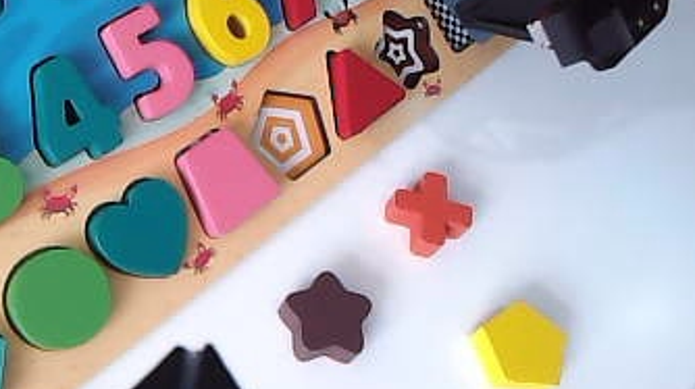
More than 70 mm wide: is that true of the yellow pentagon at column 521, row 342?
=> no
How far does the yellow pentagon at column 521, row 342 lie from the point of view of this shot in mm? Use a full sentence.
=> Seen from the camera, the yellow pentagon at column 521, row 342 lies at a depth of 369 mm.
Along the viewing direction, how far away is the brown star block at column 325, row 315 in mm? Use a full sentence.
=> Looking through the camera, the brown star block at column 325, row 315 is about 349 mm away.
